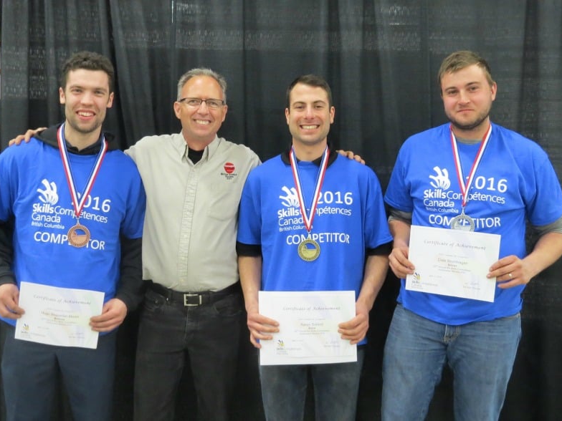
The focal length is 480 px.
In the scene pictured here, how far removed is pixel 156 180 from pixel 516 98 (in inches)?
76.3

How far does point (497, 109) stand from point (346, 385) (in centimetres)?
168

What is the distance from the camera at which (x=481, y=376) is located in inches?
76.9

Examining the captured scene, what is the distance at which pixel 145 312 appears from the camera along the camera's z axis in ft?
7.25

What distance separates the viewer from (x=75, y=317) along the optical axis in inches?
74.8

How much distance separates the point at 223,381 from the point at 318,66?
1662 mm

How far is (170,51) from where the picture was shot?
2.60 metres

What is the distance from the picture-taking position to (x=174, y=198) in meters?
2.17

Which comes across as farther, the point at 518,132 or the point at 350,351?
the point at 518,132

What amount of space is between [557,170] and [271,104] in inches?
62.5

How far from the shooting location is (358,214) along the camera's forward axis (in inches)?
80.6

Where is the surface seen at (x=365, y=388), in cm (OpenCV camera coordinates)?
(47, 99, 269)

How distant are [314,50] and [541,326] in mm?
1943

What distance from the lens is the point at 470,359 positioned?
1.97 metres

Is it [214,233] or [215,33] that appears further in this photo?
[215,33]

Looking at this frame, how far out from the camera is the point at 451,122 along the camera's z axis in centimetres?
210

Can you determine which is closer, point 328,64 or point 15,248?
point 15,248

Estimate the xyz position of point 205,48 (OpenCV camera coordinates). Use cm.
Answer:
(-41, -87, 260)

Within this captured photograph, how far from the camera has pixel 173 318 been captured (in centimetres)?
215

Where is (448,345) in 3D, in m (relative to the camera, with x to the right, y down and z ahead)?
(0.69, 0.56, 2.01)

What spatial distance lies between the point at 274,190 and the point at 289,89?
0.48 m
